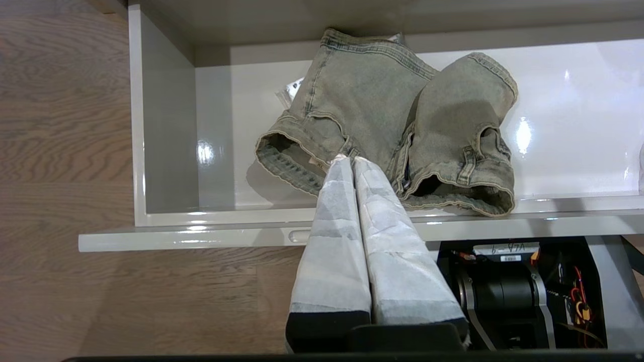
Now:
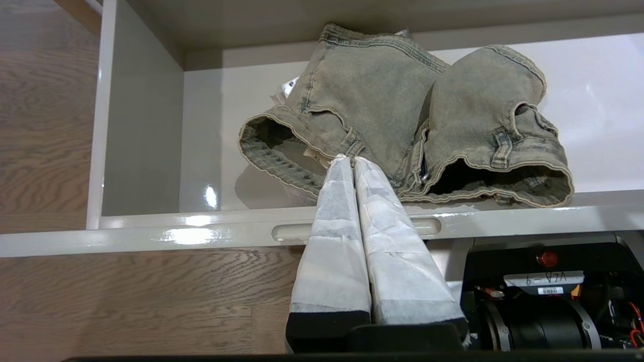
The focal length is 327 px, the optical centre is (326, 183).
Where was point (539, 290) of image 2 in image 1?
[501, 258]
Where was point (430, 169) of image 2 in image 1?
[412, 175]
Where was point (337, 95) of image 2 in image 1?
[336, 102]
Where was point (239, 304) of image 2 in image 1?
[245, 265]
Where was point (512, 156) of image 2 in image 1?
[474, 175]
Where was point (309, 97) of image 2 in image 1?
[311, 102]
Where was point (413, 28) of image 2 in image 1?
[406, 31]
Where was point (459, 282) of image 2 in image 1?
[436, 251]
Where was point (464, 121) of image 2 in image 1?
[442, 136]
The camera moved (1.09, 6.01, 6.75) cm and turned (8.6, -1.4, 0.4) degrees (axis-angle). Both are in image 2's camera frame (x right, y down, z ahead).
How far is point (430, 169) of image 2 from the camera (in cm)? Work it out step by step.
Same point in image 1: (412, 175)
Lens distortion: small
Corrected for the turn = (412, 175) rotated by (-8.6, 1.4, -0.4) degrees = (421, 224)
Disparity in y = 224 - 169 = 55 px
Pixels from centre = 224 - 183 = 41 px
Depth = (focal length * move down - pixels from centre * move ahead) / disparity = (327 * 6.01 - 41 * 6.75) / 55 = (1965.27 - 276.75) / 55 = 1688.52 / 55 = 30.7 cm
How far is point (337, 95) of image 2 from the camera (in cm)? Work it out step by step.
Same point in image 1: (336, 102)
Lens distortion: small
Corrected for the turn = (336, 102) rotated by (-8.6, 1.4, -0.4) degrees = (343, 152)
Disparity in y = 152 - 95 = 57 px
Pixels from centre = 152 - 183 = -31 px
Depth = (focal length * move down - pixels from centre * move ahead) / disparity = (327 * 6.01 - (-31) * 6.75) / 57 = (1965.27 - (-209.25)) / 57 = 2174.52 / 57 = 38.1 cm
